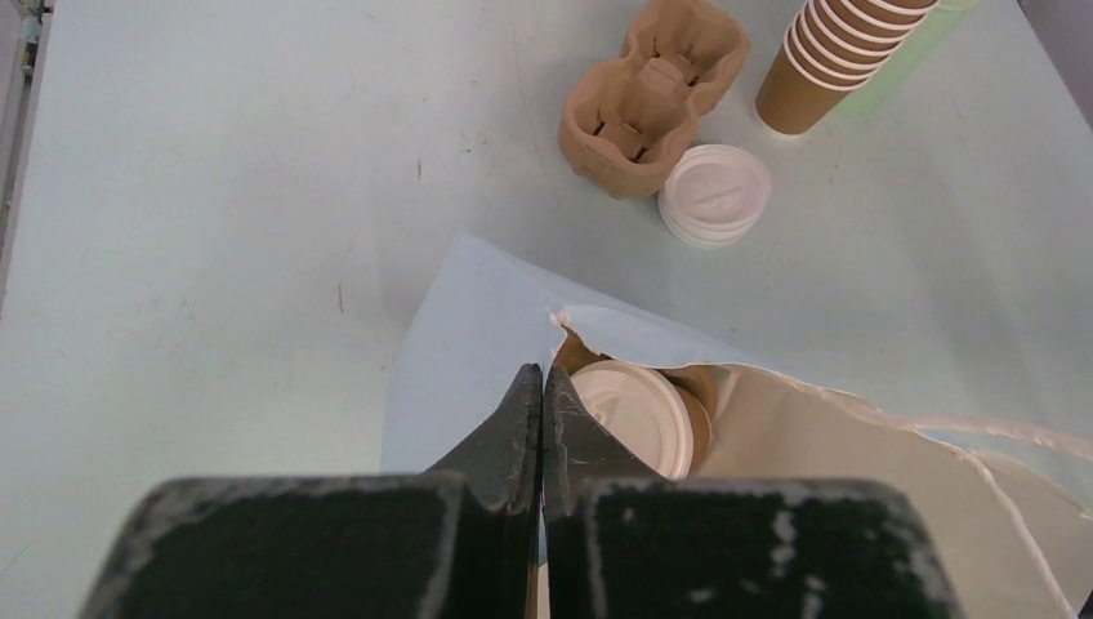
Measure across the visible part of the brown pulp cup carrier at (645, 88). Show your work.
Physical size ~ 9.6 cm
Opposite edges: (606, 62), (697, 124)
Size in pixels = sqrt((697 - 606)**2 + (124 - 62)**2) = 110 px
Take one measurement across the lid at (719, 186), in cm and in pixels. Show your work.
Physical size ~ 9.9 cm
Opposite edges: (688, 239), (741, 150)
Size in pixels = sqrt((741 - 688)**2 + (239 - 150)**2) = 104 px
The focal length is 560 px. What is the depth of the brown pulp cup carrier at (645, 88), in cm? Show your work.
Depth = focal length * physical size / size in pixels = 560 * 9.6 / 110 = 48.9 cm
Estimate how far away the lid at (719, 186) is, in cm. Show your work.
Depth = focal length * physical size / size in pixels = 560 * 9.9 / 104 = 53.3 cm
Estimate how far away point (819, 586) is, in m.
0.03
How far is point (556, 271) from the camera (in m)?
0.49
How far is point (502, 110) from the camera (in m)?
0.54
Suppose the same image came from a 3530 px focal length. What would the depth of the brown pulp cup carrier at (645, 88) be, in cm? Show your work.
Depth = focal length * physical size / size in pixels = 3530 * 9.6 / 110 = 308.1 cm
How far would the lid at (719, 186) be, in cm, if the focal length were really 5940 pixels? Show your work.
Depth = focal length * physical size / size in pixels = 5940 * 9.9 / 104 = 565.4 cm
